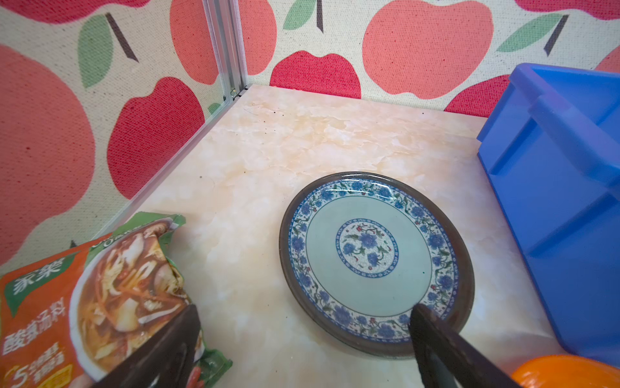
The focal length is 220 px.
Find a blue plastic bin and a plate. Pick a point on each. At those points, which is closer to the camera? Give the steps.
Blue plastic bin: at (550, 134), depth ≈ 16.3 cm
Plate: at (373, 251), depth ≈ 18.7 cm
Comparison: 16.3 < 18.7
Answer: blue plastic bin
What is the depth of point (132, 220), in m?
0.178
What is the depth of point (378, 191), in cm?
22.4
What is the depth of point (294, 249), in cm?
17.8
